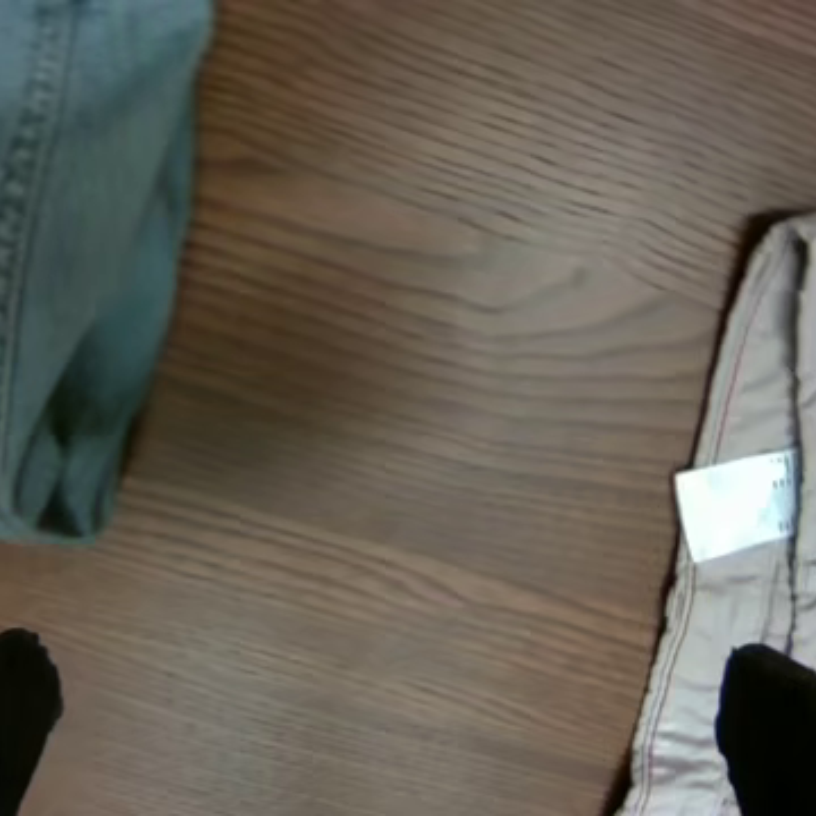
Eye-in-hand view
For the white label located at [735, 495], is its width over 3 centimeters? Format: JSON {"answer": true}
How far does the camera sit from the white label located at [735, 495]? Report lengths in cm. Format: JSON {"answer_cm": 28}
